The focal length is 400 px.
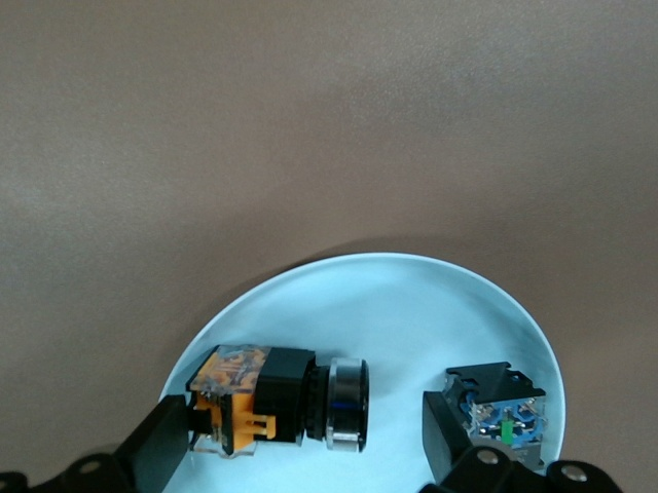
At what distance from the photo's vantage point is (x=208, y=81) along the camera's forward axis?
5.87 inches

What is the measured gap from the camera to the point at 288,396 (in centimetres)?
14.5

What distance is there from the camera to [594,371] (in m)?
0.200

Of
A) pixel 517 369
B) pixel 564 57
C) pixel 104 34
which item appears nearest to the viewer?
pixel 104 34

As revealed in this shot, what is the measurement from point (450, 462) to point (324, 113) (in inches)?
5.05

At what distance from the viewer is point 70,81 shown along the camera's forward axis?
0.144 meters

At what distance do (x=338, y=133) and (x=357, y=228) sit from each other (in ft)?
0.130

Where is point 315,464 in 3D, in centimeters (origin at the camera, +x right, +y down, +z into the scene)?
(-0.8, 10.3, 19.1)

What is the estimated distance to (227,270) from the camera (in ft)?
0.548

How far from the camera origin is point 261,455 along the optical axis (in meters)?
0.186

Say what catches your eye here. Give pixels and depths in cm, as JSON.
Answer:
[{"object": "switch", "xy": [277, 401], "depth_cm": 14.5}]

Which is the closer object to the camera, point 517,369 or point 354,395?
point 354,395

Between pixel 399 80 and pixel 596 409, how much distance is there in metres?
0.193

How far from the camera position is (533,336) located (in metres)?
0.173

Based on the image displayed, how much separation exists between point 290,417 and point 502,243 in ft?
0.383

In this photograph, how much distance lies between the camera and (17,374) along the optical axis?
16.7cm

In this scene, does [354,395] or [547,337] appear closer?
[354,395]

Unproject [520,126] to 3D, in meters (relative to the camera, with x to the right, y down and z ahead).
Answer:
(0.079, -0.052, 0.167)
